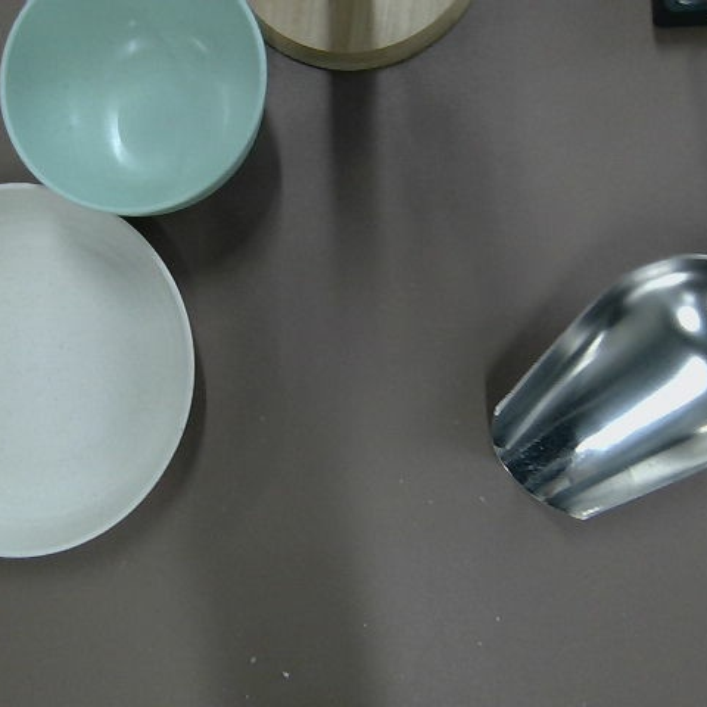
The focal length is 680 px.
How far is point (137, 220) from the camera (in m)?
0.389
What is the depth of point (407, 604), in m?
0.365
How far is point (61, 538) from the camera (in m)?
0.368
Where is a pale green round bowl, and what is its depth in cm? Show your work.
Position in the image: (131, 99)
Endpoints: (2, 107), (262, 107)
Apparent size = 262 - 2 = 260 px
Physical size ~ 13.1 cm
Distance = focal length * physical size / apparent size = 680 * 13.1 / 260 = 34.3 cm
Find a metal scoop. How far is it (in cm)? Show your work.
Position in the image: (665, 379)
Endpoints: (607, 290), (694, 472)
Apparent size = sqrt((694 - 607)**2 + (472 - 290)**2) = 202 px
Physical size ~ 9.8 cm
Distance = focal length * physical size / apparent size = 680 * 9.8 / 202 = 33.0 cm
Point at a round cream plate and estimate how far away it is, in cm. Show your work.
Position in the image: (19, 364)
Endpoints: (19, 184), (19, 556)
Apparent size = 556 - 184 = 372 px
Physical size ~ 20.1 cm
Distance = focal length * physical size / apparent size = 680 * 20.1 / 372 = 36.7 cm
